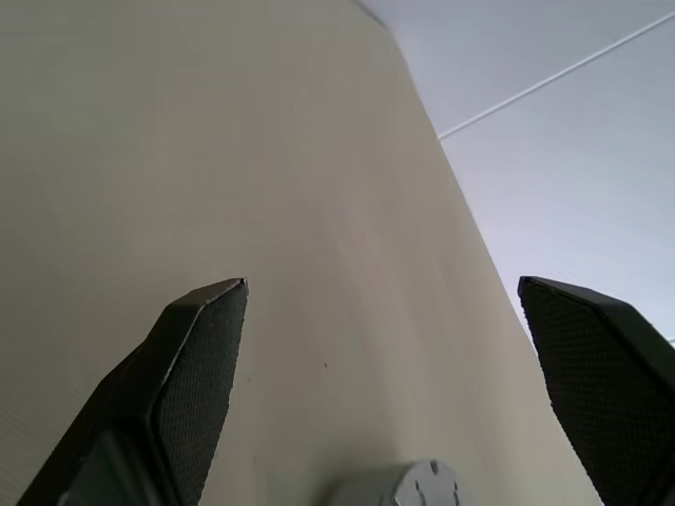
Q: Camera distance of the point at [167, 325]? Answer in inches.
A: Measured from the camera, the point at [167, 325] is 2.7 inches away.
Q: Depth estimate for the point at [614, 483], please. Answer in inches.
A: The point at [614, 483] lies at roughly 2.7 inches from the camera.
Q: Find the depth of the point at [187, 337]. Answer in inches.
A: Relative to the camera, the point at [187, 337] sits at a depth of 2.6 inches.
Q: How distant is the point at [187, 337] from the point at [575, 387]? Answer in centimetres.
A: Straight-line distance, the point at [575, 387] to the point at [187, 337]: 7.1 centimetres.
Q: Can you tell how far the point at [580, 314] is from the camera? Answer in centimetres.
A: From the lens, the point at [580, 314] is about 7.7 centimetres away.
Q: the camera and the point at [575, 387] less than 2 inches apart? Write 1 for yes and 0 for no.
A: 0
